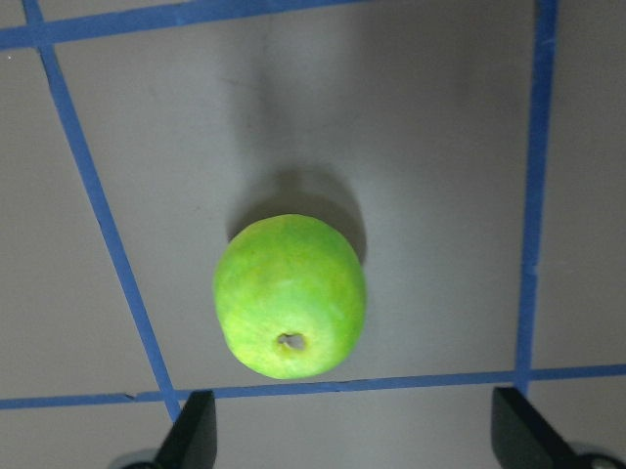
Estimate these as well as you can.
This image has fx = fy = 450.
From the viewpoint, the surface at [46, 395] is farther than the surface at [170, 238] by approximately 2 in.
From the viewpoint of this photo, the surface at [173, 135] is 9 in away.
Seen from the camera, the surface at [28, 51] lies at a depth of 8 in.
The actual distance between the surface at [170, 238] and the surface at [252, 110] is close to 3 in.
